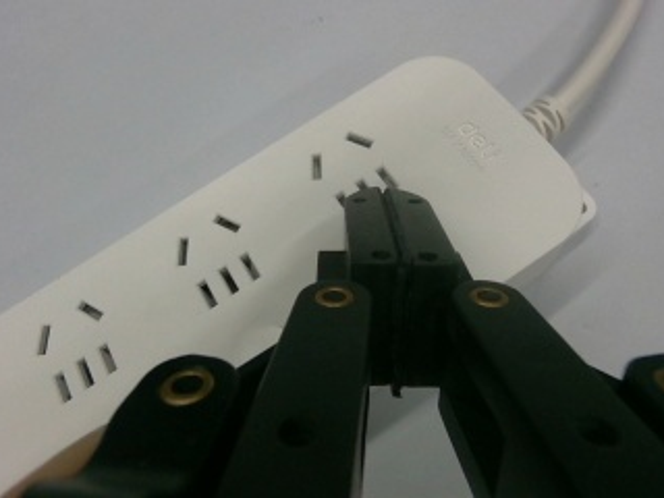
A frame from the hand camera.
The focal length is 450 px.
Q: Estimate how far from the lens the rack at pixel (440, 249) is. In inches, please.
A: I don't see the rack anywhere in the frame.
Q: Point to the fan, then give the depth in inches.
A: I don't see the fan anywhere in the frame.
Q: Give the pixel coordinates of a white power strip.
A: (220, 268)
